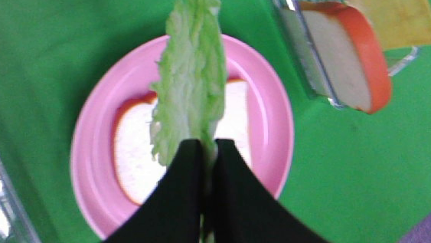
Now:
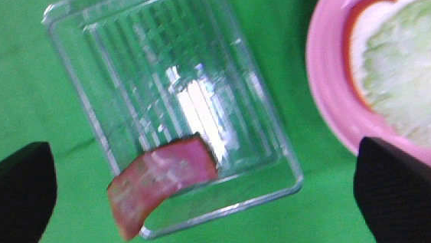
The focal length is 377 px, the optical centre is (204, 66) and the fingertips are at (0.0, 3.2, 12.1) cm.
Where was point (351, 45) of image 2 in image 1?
[116, 146]
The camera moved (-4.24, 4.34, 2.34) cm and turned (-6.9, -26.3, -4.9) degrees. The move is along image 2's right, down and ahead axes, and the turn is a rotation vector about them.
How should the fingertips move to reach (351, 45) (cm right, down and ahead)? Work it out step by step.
In image 1: (116, 146)
Lens distortion: small
Corrected for the turn = (116, 146) rotated by (6.9, 26.3, 4.9) degrees = (288, 98)
Shift in x = 288 - 351 = -63 px
Pixels from centre = 288 - 204 = 84 px
Depth = (focal length * move right - pixels from centre * move ahead) / shift = (377 * (-4.24) - 84 * 2.34) / (-63) = (-1598.48 - 196.56) / (-63) = -1795.04 / (-63) = 28.5 cm
Right of the camera = (x - centre x) * depth / focal length = (351 - 204) * 28.5 / 377 = 11.1 cm
Down from the camera = (y - centre y) * depth / focal length = (45 - 66) * 28.5 / 377 = -1.6 cm
Offset = (right, down, depth) - fingertips = (11.1, -1.6, 28.5) - (0.0, 3.2, 12.1) = (11.1, -4.8, 16.4) cm
Between the fingers? no
